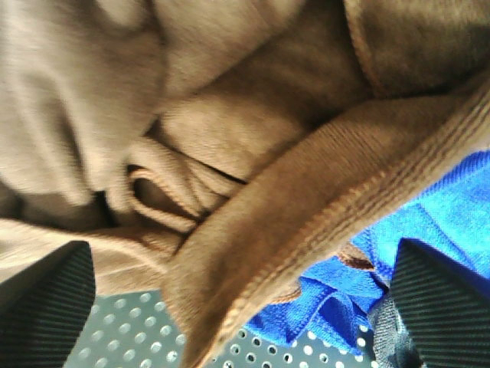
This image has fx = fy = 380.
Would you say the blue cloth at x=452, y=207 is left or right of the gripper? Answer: The answer is right.
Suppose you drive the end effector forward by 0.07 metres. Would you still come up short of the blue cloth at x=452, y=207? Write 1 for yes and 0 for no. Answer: 0
